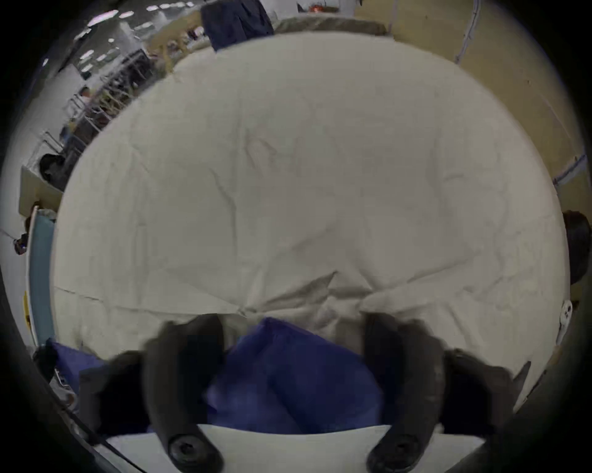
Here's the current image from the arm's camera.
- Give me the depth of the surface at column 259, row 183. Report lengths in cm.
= 12.7
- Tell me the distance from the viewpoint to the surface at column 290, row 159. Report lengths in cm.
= 13.0
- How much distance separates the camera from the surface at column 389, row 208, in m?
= 0.114
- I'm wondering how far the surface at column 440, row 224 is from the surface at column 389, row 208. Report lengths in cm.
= 4.7
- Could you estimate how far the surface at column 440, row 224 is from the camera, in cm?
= 10.5
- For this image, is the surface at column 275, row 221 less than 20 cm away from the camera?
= Yep
